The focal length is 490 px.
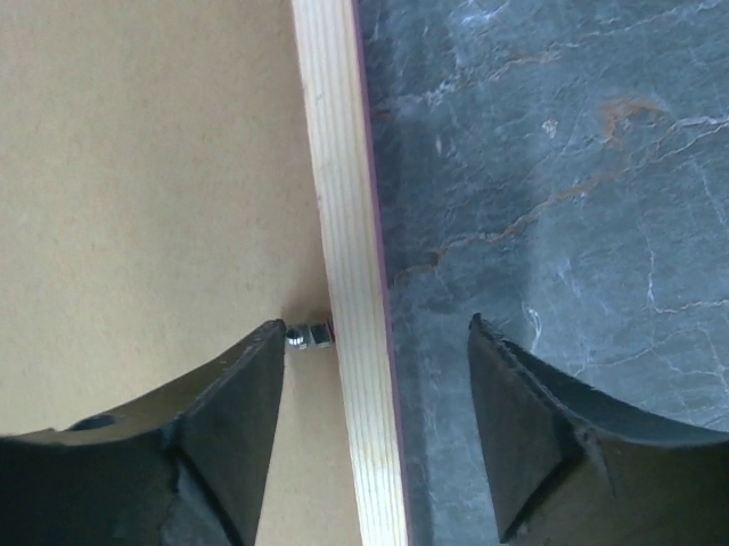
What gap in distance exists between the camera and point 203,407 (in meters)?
0.08

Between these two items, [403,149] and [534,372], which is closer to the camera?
[534,372]

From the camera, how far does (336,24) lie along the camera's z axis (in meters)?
0.14

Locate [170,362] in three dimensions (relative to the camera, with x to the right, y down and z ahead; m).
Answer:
(-0.066, 0.030, 0.169)

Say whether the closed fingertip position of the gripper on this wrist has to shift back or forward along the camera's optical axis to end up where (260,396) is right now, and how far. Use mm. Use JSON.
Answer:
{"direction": "back", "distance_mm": 35}

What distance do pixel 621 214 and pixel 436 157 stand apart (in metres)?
0.06

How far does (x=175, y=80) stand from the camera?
146 mm

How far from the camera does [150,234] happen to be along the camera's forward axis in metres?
0.16

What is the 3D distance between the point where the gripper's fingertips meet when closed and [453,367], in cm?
3.4

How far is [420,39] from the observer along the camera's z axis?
0.14 m

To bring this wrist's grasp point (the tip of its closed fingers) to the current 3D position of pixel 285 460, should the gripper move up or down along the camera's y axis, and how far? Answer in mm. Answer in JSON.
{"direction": "down", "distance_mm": 48}

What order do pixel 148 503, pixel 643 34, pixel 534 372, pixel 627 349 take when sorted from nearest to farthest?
pixel 148 503, pixel 534 372, pixel 643 34, pixel 627 349

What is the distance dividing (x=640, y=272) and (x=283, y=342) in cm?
11.2

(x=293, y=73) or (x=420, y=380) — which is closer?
(x=293, y=73)

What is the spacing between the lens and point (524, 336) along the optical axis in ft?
0.52

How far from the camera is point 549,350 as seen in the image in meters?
0.16

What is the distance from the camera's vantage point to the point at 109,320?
0.17 meters

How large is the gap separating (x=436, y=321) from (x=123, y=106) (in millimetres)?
117

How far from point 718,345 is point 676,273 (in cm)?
2.8

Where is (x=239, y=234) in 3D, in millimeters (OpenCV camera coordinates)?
(-39, -12, 156)

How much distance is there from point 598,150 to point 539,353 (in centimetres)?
6.6

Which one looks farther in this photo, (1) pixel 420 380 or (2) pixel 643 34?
(1) pixel 420 380

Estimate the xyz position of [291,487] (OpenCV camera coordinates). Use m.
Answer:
(-0.026, 0.076, 0.175)

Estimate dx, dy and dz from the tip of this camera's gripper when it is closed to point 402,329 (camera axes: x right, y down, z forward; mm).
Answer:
(9, 1, 14)

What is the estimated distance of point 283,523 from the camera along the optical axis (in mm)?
179

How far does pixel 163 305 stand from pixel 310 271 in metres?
0.05

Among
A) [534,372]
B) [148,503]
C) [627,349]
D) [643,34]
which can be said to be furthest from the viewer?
[627,349]
